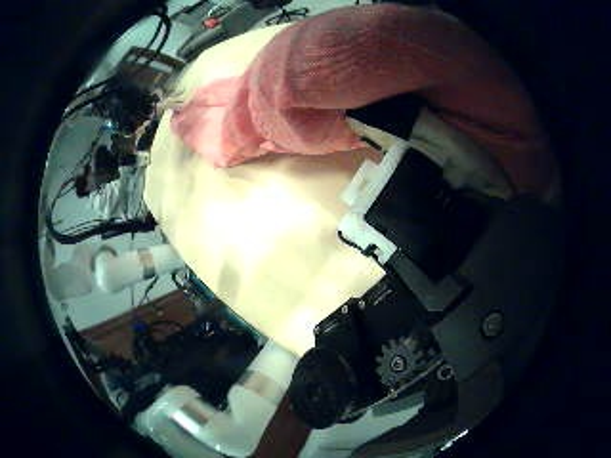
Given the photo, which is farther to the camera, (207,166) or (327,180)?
(207,166)

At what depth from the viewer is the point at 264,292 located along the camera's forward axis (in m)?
0.250

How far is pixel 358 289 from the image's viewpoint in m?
0.194

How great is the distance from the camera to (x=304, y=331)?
232mm

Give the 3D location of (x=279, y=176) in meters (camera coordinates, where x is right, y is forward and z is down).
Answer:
(-0.033, 0.215, -0.076)

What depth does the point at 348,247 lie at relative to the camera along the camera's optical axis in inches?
7.58

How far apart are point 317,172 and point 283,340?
0.330 meters

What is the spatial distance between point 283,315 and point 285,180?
0.241 metres

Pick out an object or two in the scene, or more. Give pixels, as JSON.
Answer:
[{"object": "gathered cloth", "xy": [363, 77]}]

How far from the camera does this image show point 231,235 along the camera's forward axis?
260mm

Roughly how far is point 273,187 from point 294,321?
240mm

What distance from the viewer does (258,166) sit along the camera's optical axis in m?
0.225

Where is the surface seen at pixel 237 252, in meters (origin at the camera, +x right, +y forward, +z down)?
(-0.122, 0.260, 0.053)

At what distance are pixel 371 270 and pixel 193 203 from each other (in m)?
0.391

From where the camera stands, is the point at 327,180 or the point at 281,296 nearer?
the point at 327,180

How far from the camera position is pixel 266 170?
221mm

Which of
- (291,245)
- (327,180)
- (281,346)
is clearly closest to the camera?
(327,180)

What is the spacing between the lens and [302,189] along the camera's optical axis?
0.675 ft
